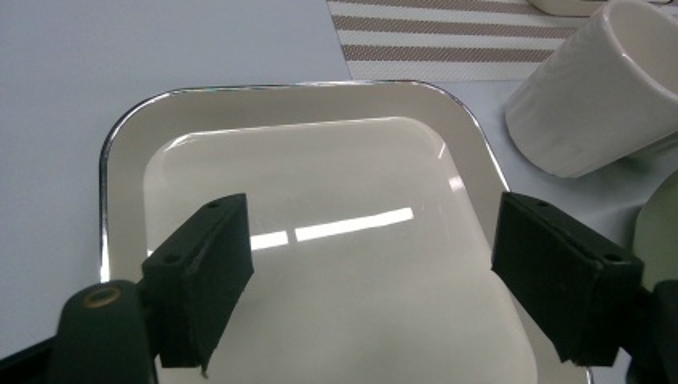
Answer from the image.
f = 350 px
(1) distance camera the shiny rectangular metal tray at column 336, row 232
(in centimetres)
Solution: 14.4 cm.
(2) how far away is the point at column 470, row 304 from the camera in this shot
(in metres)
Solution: 0.145 m.
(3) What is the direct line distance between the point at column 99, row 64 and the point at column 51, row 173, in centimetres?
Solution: 5.4 cm.
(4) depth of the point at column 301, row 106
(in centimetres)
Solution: 15.0 cm.
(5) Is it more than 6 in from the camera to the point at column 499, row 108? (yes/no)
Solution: Yes.
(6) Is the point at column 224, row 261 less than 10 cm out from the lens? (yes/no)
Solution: Yes.
